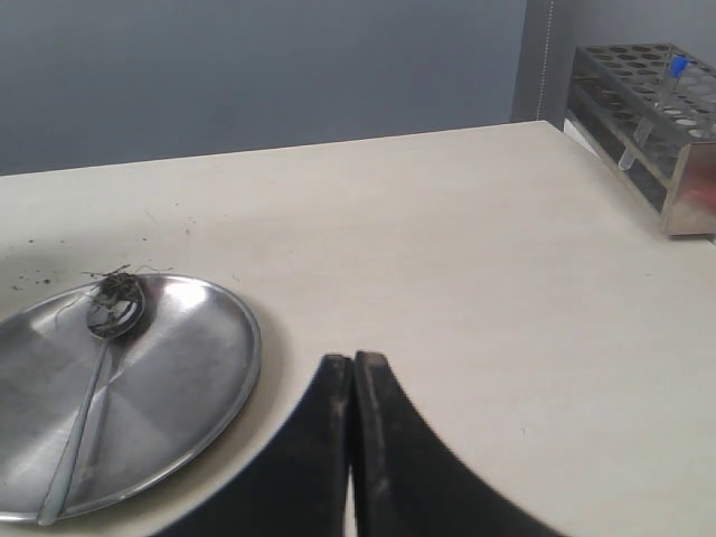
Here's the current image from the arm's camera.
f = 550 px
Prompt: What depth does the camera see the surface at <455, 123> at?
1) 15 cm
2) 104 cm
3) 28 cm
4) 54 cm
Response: 2)

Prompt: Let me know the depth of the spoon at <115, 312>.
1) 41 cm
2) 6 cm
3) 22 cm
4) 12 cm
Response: 1)

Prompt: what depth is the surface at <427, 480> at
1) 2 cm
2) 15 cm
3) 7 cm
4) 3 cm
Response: 3)

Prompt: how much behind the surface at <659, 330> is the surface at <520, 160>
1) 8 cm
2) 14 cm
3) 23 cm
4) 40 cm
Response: 3)

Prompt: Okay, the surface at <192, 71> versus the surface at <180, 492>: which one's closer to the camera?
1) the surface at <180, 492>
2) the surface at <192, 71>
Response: 1)

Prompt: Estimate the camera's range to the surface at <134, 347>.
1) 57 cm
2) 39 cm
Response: 2)

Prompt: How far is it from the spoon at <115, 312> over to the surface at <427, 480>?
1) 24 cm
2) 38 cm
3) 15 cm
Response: 2)

